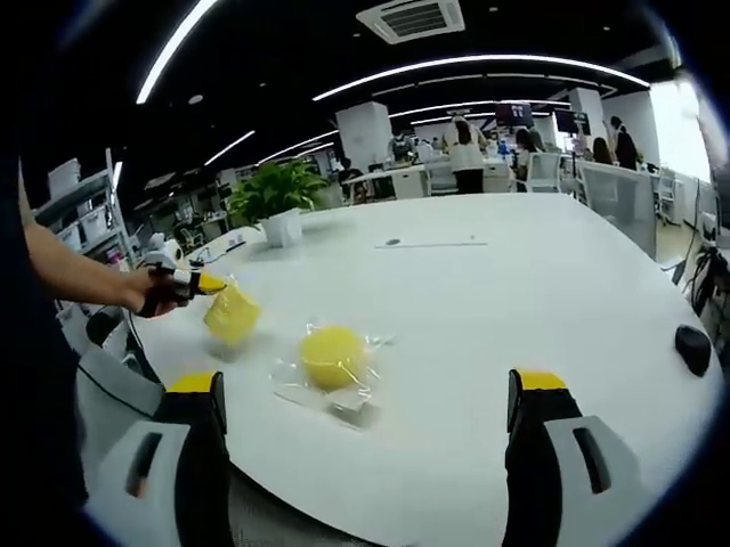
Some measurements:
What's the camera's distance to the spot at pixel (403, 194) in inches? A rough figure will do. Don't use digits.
one hundred twenty-two inches
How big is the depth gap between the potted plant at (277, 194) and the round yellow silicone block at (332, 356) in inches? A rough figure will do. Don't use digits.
twenty inches
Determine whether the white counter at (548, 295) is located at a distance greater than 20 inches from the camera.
no
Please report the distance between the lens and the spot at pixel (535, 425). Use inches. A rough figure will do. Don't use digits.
two inches
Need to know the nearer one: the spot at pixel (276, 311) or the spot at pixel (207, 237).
the spot at pixel (276, 311)
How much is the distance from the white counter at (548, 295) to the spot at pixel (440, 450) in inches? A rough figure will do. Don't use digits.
eleven inches
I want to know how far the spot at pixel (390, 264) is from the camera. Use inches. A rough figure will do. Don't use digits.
twenty-one inches
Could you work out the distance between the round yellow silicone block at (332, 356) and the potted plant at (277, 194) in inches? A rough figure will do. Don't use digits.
twenty-seven inches
